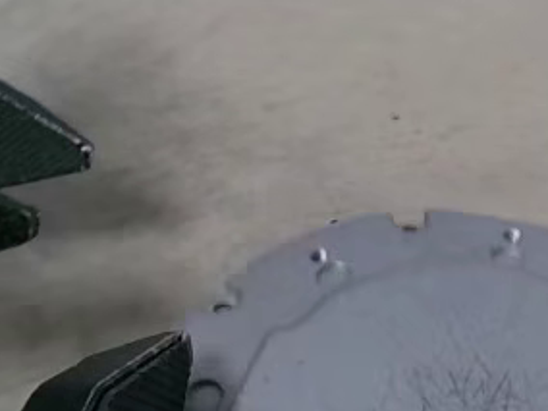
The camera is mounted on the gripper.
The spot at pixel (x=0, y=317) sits 17 cm from the camera.
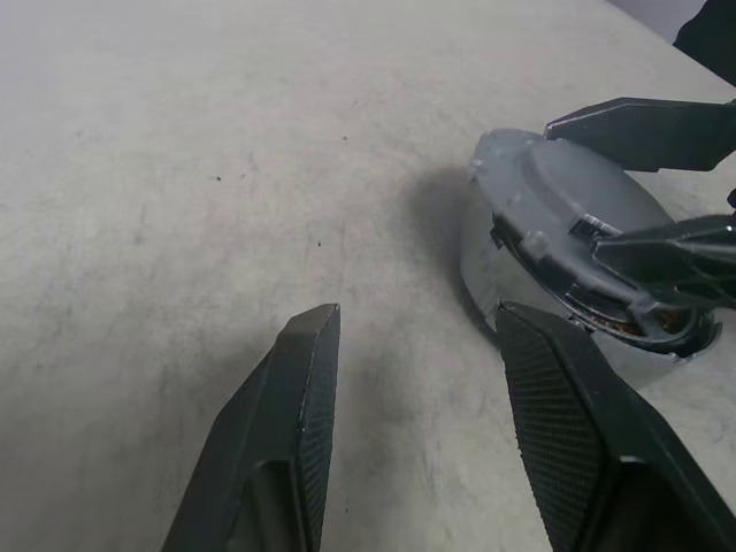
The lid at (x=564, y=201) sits 13 cm from the camera.
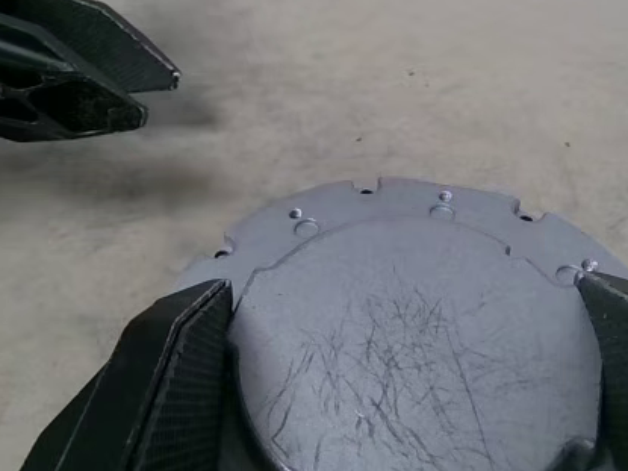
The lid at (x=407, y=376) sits 9 cm from the camera.
